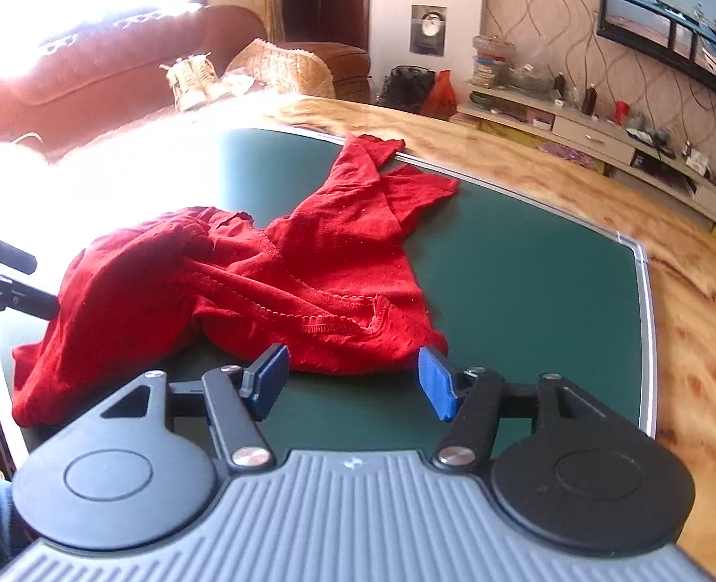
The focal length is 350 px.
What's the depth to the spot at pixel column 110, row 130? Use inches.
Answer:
42
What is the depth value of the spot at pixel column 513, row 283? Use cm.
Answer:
31
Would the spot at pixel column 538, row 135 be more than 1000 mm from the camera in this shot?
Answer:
Yes.
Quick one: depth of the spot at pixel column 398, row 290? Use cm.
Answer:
28
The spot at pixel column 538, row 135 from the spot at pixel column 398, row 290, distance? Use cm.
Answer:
180
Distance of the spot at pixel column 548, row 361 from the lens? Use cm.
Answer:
25
